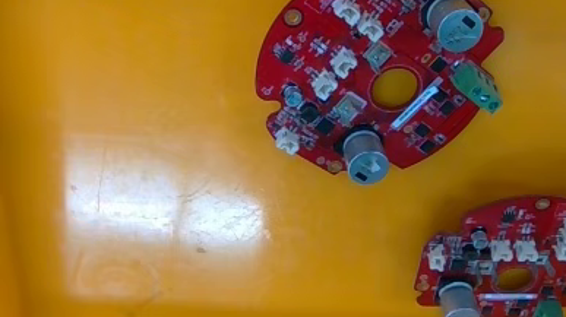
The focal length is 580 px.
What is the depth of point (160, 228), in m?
0.255
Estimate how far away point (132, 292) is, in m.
0.270
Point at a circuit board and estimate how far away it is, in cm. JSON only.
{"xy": [322, 60], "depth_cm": 21.0}
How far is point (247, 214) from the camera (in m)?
0.253
